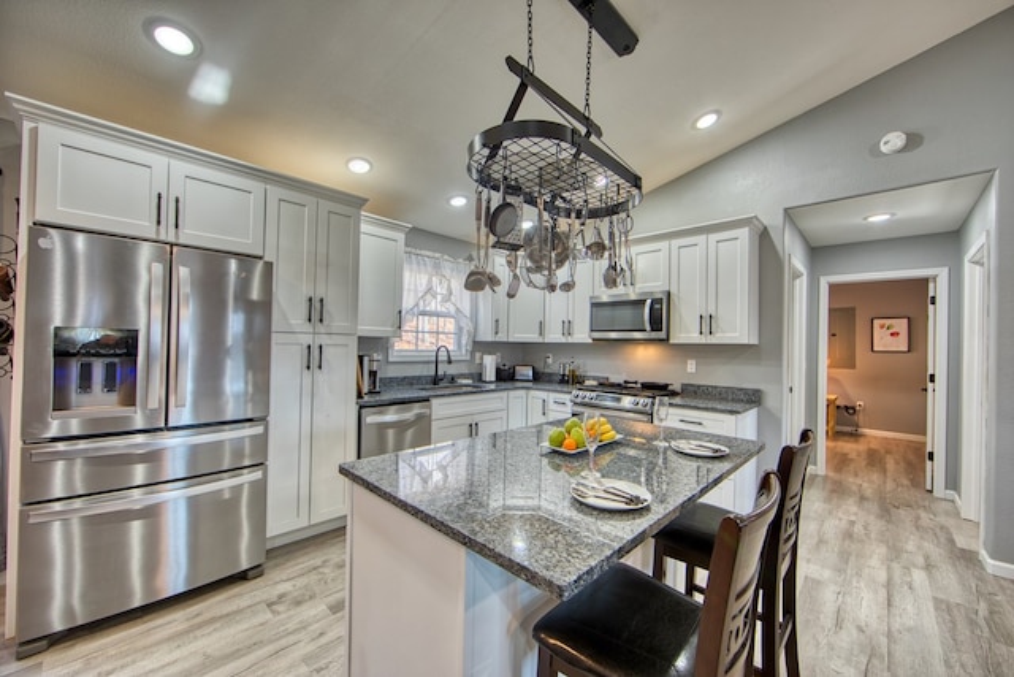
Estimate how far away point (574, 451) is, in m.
1.794
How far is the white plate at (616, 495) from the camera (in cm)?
123.2
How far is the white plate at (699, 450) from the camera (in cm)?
184.7
